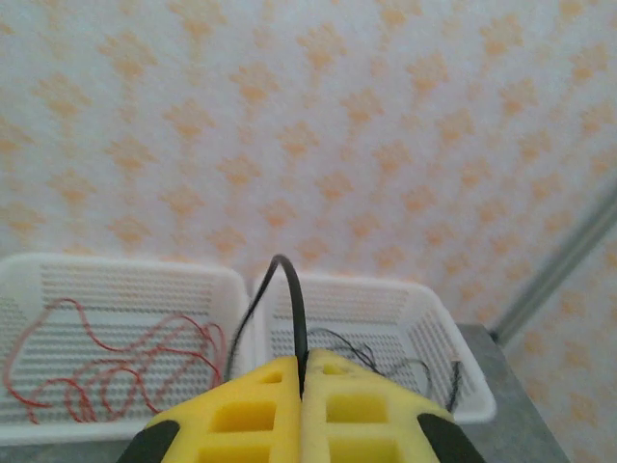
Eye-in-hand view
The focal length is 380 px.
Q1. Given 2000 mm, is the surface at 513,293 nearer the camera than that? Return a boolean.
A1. true

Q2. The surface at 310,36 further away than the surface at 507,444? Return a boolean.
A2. false

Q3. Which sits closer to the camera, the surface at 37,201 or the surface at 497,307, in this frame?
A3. the surface at 37,201

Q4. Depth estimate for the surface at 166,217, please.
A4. 557 mm

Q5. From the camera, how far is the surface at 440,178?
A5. 588 mm

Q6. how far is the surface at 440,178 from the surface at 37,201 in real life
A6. 581 mm

